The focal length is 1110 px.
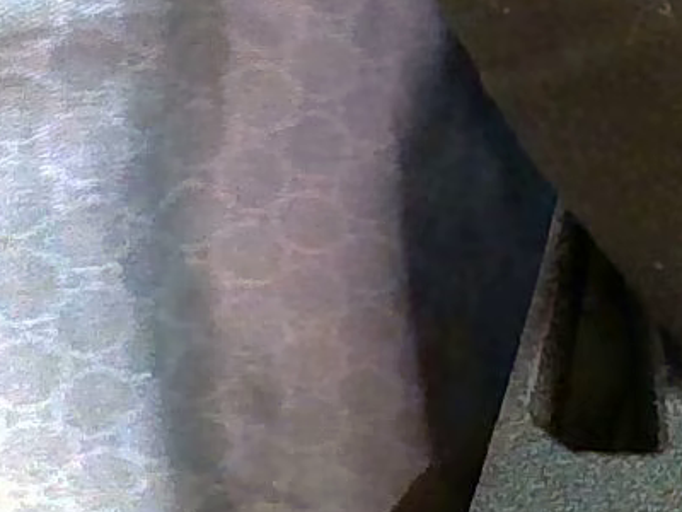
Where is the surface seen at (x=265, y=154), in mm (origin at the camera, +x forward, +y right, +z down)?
(128, -8, -11)

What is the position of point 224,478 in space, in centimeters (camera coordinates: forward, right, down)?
(13.8, -1.3, 2.5)

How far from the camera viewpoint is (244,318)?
133 mm

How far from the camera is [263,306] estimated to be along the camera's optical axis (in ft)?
0.437

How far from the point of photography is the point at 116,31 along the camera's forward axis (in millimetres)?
120

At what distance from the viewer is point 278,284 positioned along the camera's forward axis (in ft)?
0.437

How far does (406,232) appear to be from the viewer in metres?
0.138

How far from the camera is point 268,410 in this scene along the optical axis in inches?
5.40

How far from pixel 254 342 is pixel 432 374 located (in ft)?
0.078

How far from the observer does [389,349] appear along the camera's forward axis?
141 mm

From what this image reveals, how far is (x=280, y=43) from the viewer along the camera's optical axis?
126 mm

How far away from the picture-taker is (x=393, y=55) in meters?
0.131

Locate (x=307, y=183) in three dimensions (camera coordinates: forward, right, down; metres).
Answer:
(0.131, -0.003, -0.008)
